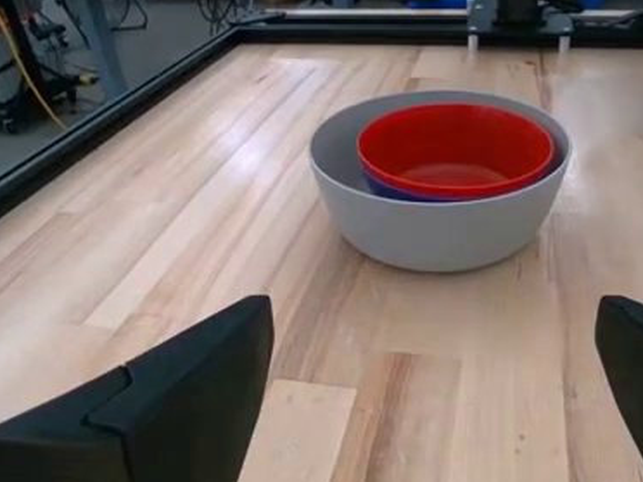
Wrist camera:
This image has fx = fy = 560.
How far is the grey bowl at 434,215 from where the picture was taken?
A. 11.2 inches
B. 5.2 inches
A. 11.2 inches
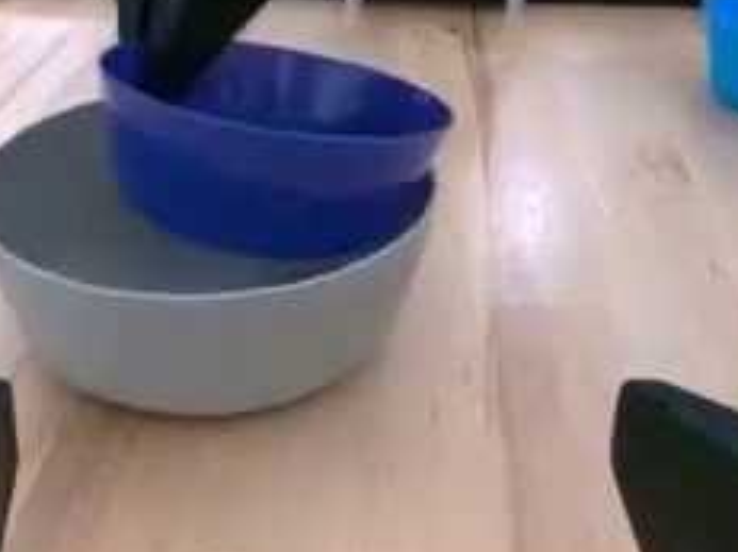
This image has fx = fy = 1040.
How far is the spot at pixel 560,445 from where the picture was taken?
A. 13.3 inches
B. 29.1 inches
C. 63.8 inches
A. 13.3 inches
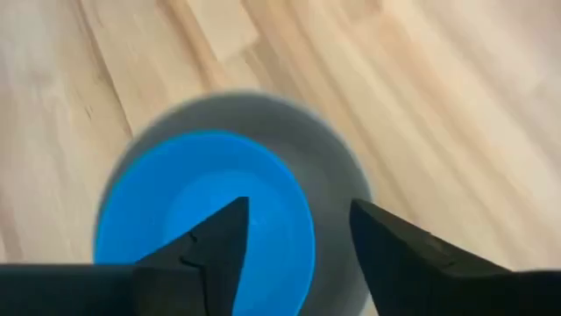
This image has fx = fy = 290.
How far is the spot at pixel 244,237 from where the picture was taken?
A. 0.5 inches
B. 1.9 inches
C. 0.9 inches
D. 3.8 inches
D. 3.8 inches
